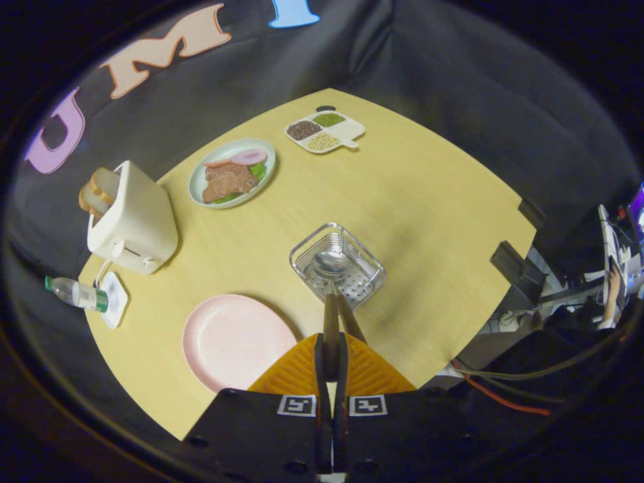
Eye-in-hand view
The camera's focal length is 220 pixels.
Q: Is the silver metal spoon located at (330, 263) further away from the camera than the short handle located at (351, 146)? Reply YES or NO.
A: NO
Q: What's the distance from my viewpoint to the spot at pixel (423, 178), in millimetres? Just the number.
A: 414
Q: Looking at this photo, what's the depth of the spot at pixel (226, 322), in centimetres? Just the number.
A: 30.4
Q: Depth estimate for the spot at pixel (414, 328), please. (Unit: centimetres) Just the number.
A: 29.1
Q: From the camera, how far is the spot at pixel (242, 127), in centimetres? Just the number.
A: 53.1
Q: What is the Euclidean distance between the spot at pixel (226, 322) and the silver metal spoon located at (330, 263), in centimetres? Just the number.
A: 19.9
